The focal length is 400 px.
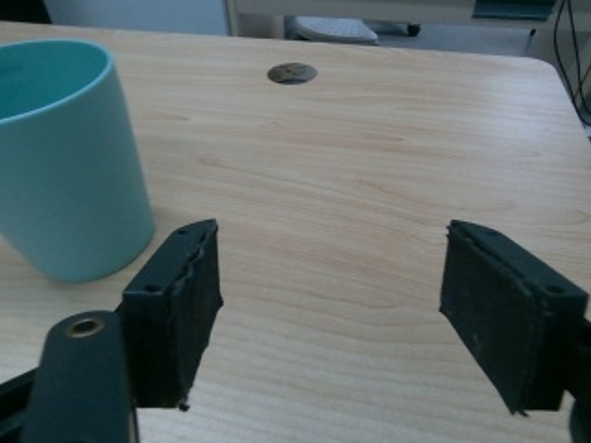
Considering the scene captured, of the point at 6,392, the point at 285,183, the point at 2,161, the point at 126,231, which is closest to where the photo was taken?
the point at 6,392

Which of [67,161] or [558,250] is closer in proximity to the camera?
[67,161]

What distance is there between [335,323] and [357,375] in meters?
0.027

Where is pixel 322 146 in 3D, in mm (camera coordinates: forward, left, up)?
(301, -20, 56)

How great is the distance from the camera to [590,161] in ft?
0.910

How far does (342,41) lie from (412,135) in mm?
1545

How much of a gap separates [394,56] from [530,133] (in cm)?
17.2

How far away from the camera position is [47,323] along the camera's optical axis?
0.652ft

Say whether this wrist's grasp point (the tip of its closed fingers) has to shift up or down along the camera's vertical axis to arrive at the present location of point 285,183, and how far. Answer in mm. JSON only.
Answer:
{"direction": "up", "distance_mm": 32}

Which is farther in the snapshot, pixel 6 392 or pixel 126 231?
pixel 126 231

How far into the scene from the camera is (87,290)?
8.38 inches

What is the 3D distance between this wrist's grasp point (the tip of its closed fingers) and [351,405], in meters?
0.089

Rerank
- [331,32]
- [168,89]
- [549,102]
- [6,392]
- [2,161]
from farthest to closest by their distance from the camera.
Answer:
[331,32] > [168,89] > [549,102] > [2,161] > [6,392]

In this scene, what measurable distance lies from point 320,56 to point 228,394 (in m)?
0.357

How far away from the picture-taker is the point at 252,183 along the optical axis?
0.894 ft

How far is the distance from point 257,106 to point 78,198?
202mm

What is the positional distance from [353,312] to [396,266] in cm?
3.8

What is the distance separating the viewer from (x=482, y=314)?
0.084m

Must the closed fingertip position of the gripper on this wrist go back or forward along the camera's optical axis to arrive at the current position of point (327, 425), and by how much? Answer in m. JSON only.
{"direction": "forward", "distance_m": 0.048}

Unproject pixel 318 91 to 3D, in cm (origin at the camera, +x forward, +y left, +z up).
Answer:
(36.6, -2.1, 11.9)

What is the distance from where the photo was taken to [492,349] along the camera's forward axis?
0.266 feet

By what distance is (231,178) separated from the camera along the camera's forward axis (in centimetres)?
27.8

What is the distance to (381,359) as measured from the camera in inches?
7.07

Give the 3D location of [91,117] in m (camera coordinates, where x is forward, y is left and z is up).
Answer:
(0.165, 0.084, 0.043)

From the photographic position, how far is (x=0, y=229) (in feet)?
0.613

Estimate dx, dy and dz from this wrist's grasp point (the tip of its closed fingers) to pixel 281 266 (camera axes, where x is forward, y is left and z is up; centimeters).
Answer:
(10.7, 1.7, -1.8)

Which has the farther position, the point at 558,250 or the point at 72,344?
the point at 558,250
